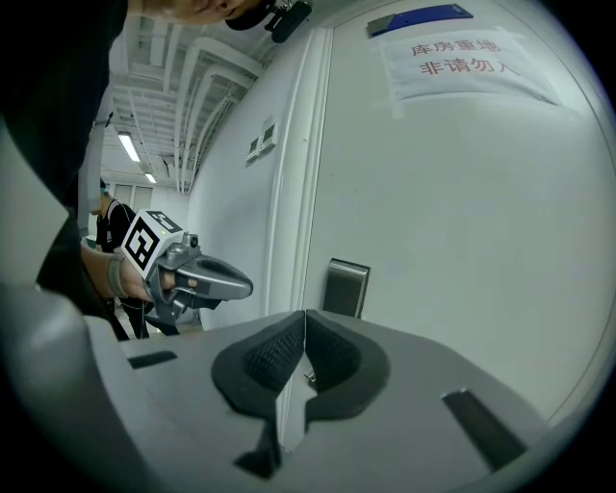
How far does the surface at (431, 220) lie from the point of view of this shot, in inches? roughly 6.2in
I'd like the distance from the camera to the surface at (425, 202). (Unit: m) roughly 0.162m
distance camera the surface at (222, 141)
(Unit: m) roughly 0.802m
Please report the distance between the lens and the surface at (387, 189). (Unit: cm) roughly 19.9cm
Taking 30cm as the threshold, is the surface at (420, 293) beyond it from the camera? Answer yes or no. no
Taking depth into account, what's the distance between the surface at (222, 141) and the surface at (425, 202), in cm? roughly 119.7cm
